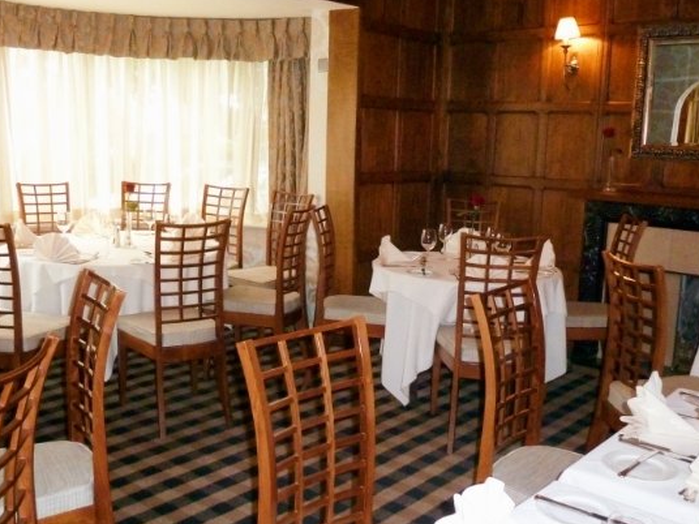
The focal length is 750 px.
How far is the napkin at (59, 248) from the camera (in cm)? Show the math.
Edge pixels: (32, 247), (79, 251)
Physical size ≈ 25.1 cm
Size in pixels = √((79 − 32)² + (251 − 247)²) = 47 px
Distance = focal length × physical size / size in pixels = 750 × 25.1 / 47 = 400.5 cm
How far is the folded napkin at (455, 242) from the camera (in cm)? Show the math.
Edge pixels: (463, 227), (450, 257)
Physical size ≈ 18.5 cm
Size in pixels = √((463 − 450)² + (257 − 227)²) = 33 px
Distance = focal length × physical size / size in pixels = 750 × 18.5 / 33 = 420.5 cm
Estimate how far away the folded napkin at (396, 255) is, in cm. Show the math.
Edge pixels: (377, 256), (415, 256)
Physical size ≈ 20.2 cm
Size in pixels = 415 − 377 = 38 px
Distance = focal length × physical size / size in pixels = 750 × 20.2 / 38 = 398.7 cm
